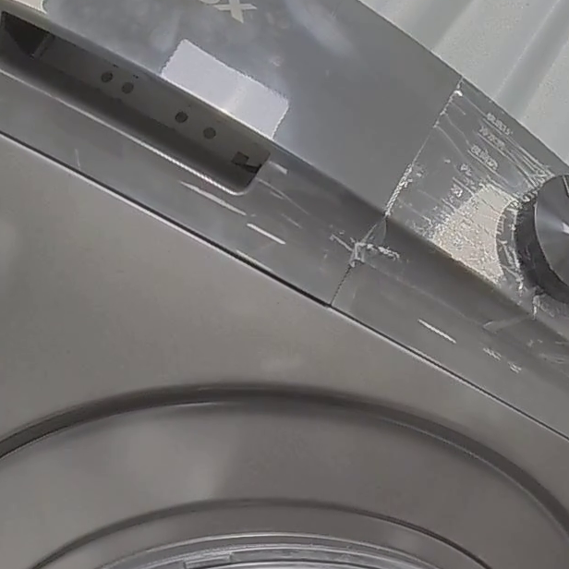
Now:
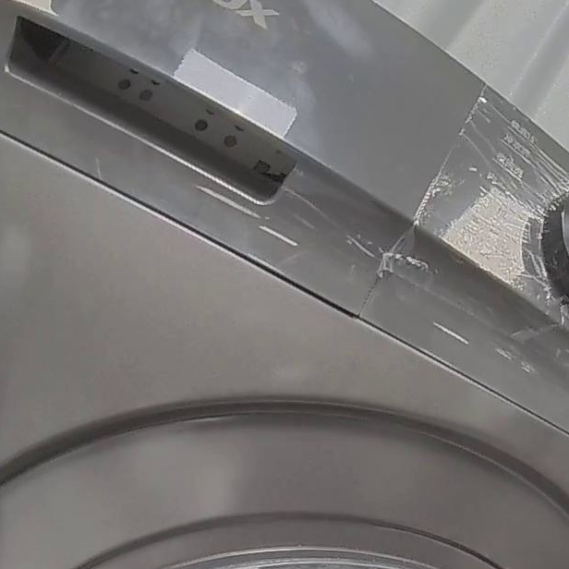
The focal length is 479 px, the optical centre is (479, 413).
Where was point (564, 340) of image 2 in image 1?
[537, 331]
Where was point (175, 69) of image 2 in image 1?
[155, 64]
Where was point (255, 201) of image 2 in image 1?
[230, 192]
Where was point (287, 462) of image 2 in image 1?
[263, 449]
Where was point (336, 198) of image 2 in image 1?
[312, 189]
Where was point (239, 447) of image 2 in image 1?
[216, 434]
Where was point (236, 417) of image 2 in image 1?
[213, 404]
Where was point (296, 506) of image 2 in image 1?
[272, 492]
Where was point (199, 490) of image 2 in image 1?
[177, 476]
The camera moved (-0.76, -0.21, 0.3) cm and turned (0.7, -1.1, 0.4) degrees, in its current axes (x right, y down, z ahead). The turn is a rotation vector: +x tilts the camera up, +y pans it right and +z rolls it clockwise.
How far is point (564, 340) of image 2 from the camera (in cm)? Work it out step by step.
Same point in image 1: (537, 331)
Lens distortion: small
With the camera's turn undone = (537, 331) rotated by (-0.7, 1.1, -0.4) degrees = (546, 336)
Shift in x = 546 - 564 = -18 px
Pixels from centre = 546 - 479 = 67 px
Depth = (focal length * move right - pixels from centre * move ahead) / shift = (479 * (-0.76) - 67 * 0.3) / (-18) = (-364.04 - 20.1) / (-18) = -384.14 / (-18) = 21.3 cm
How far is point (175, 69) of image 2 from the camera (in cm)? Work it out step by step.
Same point in image 1: (155, 64)
Lens distortion: too large to triangulate
Depth by eye ≈ 12.0 cm
